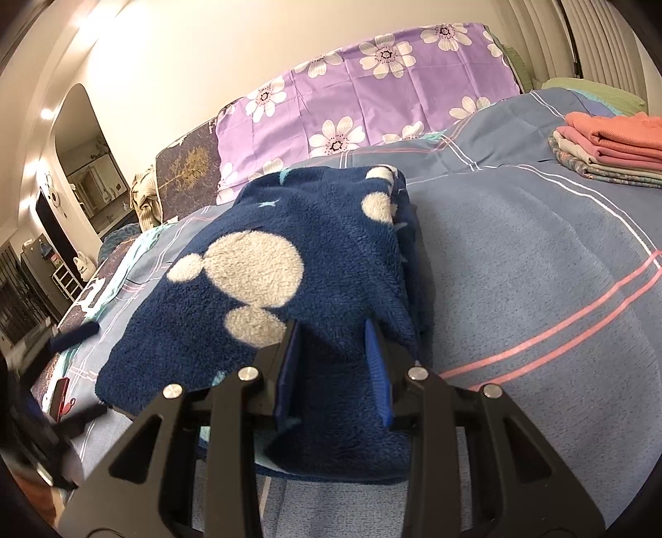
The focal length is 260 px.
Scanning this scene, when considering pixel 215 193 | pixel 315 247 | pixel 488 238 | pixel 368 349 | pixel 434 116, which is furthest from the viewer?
pixel 215 193

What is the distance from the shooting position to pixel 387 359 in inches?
3.58

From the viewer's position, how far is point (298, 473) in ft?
0.262

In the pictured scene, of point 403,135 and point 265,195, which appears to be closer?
point 265,195

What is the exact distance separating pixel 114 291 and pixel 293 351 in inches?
34.00

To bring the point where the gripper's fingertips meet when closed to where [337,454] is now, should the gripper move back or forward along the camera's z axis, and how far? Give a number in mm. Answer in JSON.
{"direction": "back", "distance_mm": 48}

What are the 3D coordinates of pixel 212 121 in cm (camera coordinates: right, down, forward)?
(-64.4, -75.7, 110.8)

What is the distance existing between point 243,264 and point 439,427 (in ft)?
0.439

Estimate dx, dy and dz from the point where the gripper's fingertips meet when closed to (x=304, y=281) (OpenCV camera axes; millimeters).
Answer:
(-16, -26, 6)

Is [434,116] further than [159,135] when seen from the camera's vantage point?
No

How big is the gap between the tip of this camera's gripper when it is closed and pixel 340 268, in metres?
0.033

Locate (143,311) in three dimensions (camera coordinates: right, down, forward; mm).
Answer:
(-118, 32, 124)

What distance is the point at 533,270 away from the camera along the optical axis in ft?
0.442

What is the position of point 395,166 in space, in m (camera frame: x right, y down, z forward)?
(0.160, -0.237, 0.591)

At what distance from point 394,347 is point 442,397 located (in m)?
0.034

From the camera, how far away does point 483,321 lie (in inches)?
5.22

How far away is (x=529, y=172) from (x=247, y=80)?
4.364 ft

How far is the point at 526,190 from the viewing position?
0.648ft

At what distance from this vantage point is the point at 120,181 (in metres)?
2.918

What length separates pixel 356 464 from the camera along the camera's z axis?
0.255 feet

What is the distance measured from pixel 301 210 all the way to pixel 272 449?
0.493 feet

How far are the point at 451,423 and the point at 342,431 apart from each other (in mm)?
51

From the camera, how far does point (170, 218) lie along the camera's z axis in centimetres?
121.9

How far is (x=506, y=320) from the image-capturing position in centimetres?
12.4

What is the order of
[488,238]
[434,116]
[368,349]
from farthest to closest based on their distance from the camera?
[434,116]
[488,238]
[368,349]

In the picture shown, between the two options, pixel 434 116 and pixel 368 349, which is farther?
pixel 434 116

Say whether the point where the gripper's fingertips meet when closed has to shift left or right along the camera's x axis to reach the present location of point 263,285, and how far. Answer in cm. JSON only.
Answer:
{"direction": "left", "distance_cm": 3.9}
